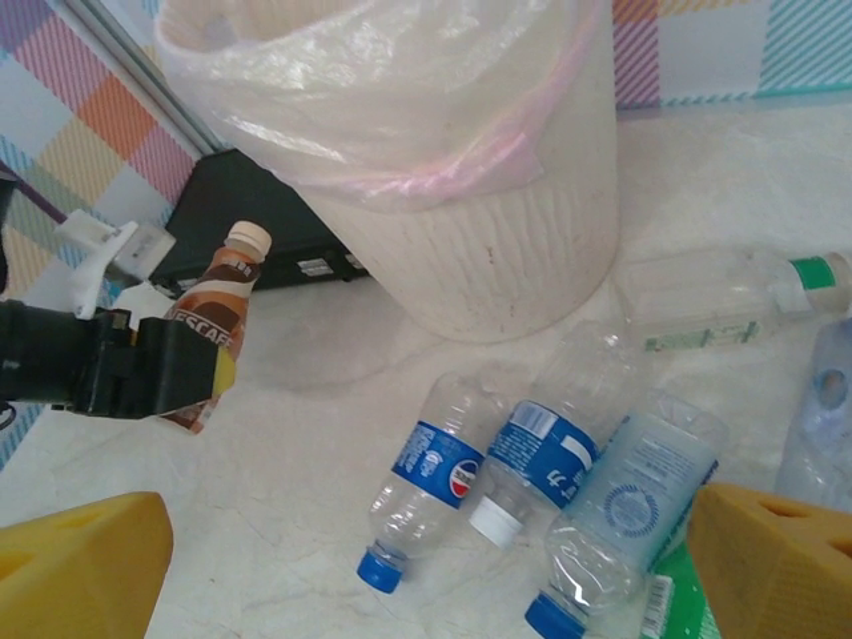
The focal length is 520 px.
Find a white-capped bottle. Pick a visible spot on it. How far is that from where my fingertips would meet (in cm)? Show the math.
Where the fingertips would meet: at (428, 518), depth: about 9.3 cm
White-capped bottle: at (720, 296), depth: about 34.9 cm
Forward = object depth - fingertip depth = 34.9 - 9.3 = 25.6 cm
Right of the fingertips: about 20.1 cm
Down from the fingertips: about -5.2 cm
Straight-line distance = sqrt(forward^2 + right^2 + down^2) = sqrt(25.6^2 + 20.1^2 + (-5.2)^2) = 33.0 cm
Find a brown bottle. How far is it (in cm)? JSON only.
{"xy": [214, 306], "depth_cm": 37.0}
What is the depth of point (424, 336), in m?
0.486
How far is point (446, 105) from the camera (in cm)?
23.4
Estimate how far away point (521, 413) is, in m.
0.347
